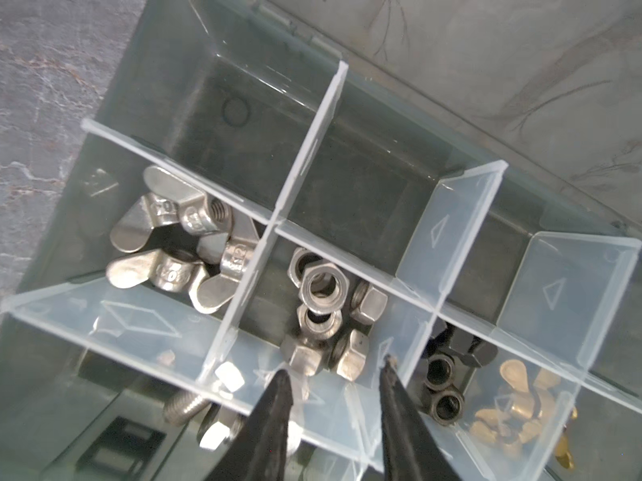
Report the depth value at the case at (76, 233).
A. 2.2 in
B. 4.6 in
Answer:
B. 4.6 in
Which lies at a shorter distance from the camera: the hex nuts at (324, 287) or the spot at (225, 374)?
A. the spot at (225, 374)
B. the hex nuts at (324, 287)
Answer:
A. the spot at (225, 374)
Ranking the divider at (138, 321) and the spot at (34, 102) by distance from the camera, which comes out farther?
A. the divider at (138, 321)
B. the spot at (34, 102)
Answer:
B. the spot at (34, 102)
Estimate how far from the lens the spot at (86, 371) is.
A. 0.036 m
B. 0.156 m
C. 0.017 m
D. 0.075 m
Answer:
B. 0.156 m
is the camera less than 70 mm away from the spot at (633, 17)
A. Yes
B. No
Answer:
B. No
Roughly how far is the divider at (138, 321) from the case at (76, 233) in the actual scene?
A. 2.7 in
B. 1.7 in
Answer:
B. 1.7 in
